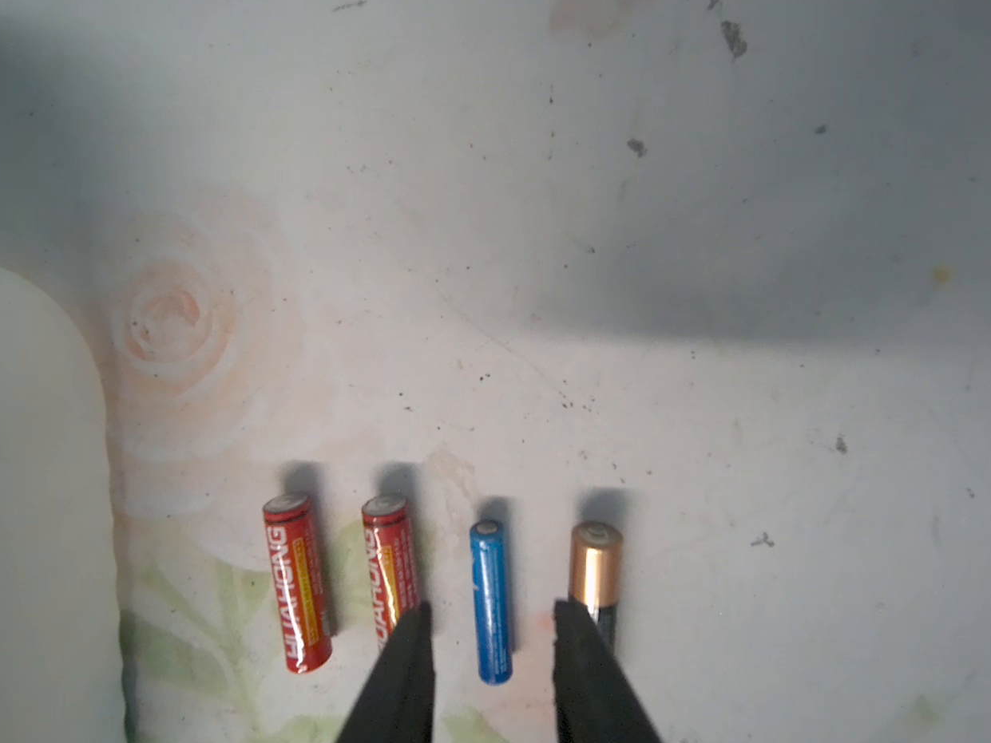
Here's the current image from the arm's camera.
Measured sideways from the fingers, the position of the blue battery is 0.4 centimetres to the right.
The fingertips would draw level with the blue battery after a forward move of 4.4 centimetres.
